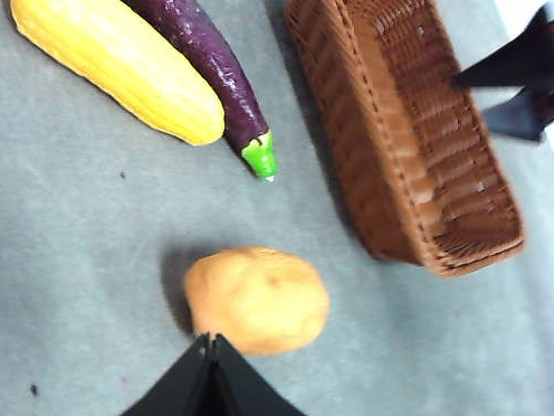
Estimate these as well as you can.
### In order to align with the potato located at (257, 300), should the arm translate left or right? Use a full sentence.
To center on the potato located at (257, 300), the arm must translate right.

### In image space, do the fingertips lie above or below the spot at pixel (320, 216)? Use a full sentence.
In the photo, the fingertips are below the spot at pixel (320, 216).

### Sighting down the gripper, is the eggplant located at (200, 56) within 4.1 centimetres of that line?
Nope.

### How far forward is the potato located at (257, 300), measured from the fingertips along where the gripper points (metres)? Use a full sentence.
For the fingertips to be even with the potato located at (257, 300), the arm must advance 0.105 metres.

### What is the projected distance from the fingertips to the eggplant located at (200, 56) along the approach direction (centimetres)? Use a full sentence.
Along the gripper's pointing direction, the eggplant located at (200, 56) lies ahead of the fingertips by 21.6 centimetres.

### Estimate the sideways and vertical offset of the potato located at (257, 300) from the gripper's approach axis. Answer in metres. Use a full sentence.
The alignment correction needed for the potato located at (257, 300) in the gripper's own frame is 0.023 metres right and 0.037 metres down.

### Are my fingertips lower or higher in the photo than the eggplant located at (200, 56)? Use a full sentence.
The fingertips are lower in the photo.

